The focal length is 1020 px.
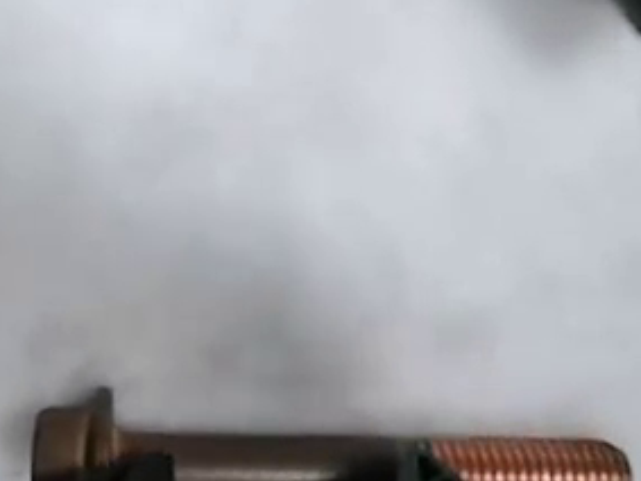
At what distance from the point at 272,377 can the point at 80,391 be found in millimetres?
24

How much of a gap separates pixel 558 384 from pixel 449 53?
4.2 cm

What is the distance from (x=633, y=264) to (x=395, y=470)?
0.121ft

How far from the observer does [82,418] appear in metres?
0.12

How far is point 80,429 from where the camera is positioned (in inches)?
4.71

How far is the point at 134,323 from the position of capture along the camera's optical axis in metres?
0.12

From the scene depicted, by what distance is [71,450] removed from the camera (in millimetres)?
119

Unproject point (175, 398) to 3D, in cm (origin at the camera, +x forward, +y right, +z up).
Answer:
(12.2, -1.8, -1.9)

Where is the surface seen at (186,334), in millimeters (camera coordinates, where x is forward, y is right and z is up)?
(119, -16, -11)

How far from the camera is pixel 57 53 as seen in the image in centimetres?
10.4

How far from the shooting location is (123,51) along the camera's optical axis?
0.10 meters

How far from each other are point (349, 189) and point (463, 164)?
12 mm

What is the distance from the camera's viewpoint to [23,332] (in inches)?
4.63

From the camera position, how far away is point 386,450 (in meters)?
0.13

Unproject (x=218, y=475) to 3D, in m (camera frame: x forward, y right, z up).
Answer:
(0.124, -0.012, -0.029)

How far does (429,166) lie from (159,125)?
2.9cm

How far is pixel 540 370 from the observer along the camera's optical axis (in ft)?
0.40

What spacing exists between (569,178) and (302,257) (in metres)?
0.03

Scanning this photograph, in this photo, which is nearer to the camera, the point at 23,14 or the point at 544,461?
the point at 23,14
